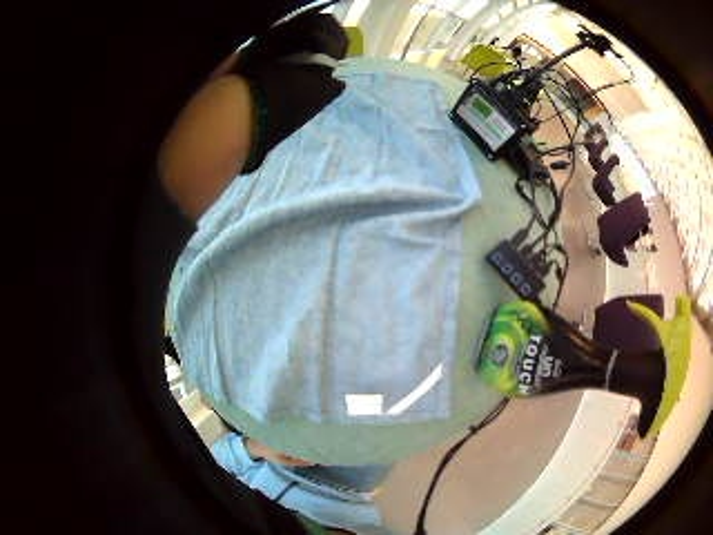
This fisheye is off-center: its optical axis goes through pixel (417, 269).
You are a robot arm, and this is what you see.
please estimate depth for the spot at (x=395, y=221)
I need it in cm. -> About 18.7 cm.
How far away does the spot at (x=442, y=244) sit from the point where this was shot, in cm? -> It's 21.2 cm away.
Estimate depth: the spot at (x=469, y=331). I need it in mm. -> Depth: 215 mm.
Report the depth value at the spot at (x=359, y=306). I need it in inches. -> That's 7.1 in.
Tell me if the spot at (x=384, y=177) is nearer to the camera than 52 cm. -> yes
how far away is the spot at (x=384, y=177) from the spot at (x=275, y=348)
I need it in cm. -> Best guess: 23.9 cm.
